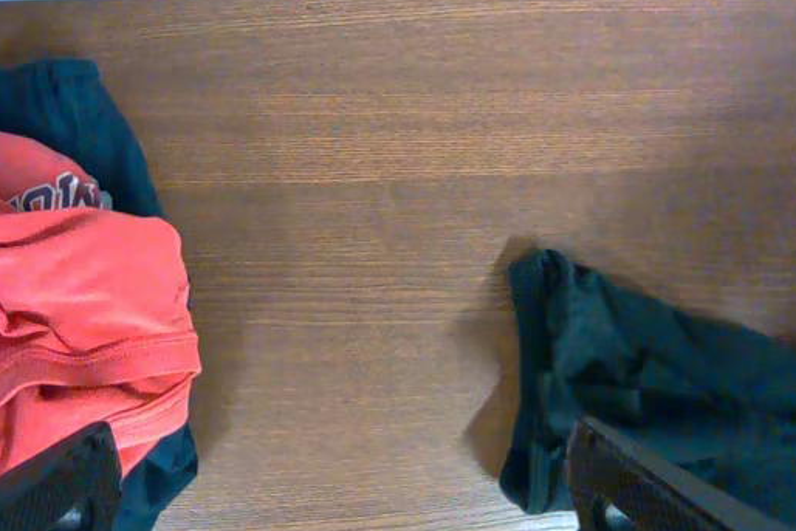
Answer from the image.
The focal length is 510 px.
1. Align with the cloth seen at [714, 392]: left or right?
Right
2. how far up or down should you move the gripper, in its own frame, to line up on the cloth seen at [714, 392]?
155 mm down
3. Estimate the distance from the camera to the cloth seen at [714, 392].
Approx. 343 mm
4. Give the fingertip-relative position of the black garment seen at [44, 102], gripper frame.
198 mm to the left, 26 mm up, 268 mm forward
